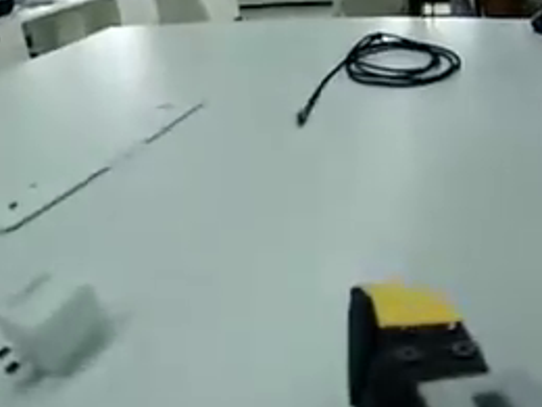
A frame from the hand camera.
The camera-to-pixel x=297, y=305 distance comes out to 10 inches.
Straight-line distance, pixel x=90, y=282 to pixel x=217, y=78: 17 inches.
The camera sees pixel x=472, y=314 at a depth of 8 inches.
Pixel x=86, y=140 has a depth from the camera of 19 inches.
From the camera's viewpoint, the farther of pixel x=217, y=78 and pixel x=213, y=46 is pixel x=213, y=46.
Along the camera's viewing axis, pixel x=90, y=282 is 11 inches out.
